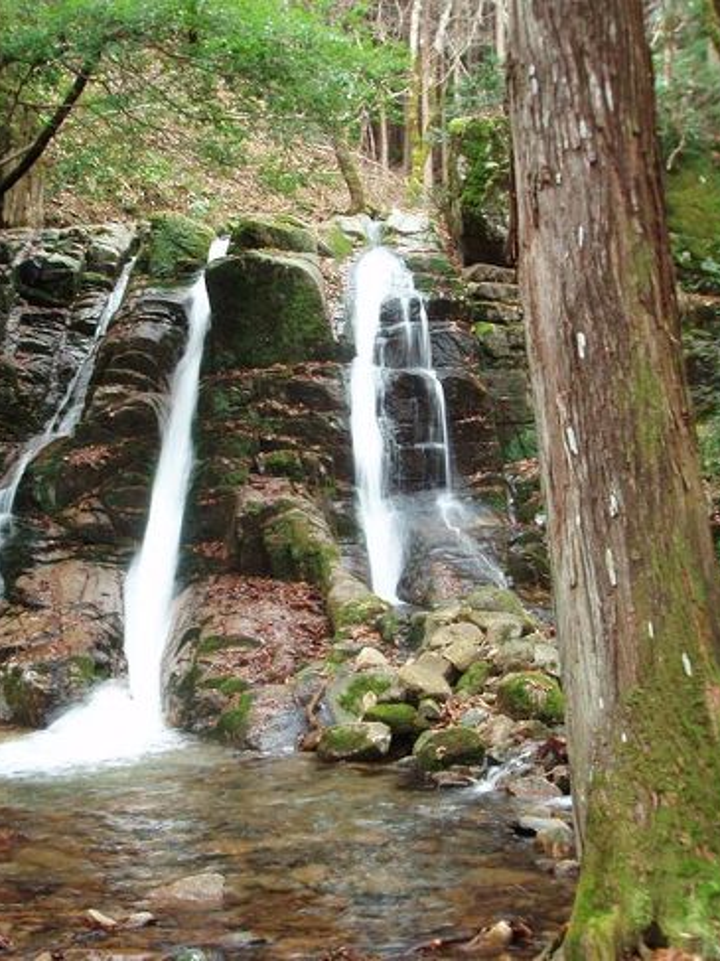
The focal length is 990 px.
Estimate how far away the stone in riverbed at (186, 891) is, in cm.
484.0
